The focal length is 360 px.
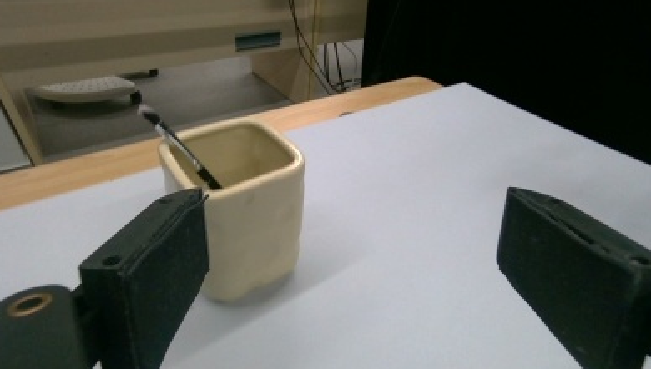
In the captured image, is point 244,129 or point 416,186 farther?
point 416,186

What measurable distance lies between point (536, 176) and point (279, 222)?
1.161ft

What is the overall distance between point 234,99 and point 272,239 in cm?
174.4

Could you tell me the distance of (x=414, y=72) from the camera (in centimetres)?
156.8

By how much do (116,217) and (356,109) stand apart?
390 mm

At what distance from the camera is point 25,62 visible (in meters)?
1.093

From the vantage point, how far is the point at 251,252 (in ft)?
0.810

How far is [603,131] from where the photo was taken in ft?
3.390

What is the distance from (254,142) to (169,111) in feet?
5.327

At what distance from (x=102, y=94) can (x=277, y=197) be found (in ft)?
5.698

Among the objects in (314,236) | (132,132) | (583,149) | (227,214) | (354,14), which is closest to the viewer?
(227,214)

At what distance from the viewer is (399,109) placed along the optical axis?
564 mm

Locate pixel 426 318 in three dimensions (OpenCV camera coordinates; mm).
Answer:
(77, 102, 278)

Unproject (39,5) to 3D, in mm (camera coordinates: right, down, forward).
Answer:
(-850, -531, 1046)

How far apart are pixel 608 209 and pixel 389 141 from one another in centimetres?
25.5

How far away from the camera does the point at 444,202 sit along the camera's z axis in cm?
39.1

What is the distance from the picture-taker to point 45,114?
159.9cm

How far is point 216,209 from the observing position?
0.207m

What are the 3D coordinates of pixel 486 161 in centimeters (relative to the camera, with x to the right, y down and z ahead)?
(20.4, -3.0, 46.5)

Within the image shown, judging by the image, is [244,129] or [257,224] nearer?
[257,224]

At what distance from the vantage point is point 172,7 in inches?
49.45

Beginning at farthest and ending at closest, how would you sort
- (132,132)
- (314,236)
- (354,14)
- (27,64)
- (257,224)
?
(354,14)
(132,132)
(27,64)
(314,236)
(257,224)
